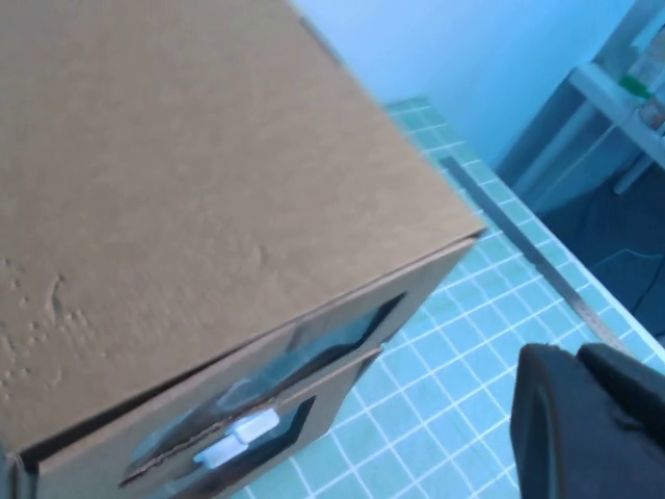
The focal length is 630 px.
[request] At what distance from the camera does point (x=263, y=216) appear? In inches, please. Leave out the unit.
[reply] 11.9
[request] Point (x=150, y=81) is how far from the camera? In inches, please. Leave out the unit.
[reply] 13.0
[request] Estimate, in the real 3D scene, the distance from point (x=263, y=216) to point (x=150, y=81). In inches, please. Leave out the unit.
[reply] 3.9
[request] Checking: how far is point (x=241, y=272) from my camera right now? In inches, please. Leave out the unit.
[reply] 11.0
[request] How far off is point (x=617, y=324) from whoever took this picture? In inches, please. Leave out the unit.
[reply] 33.0
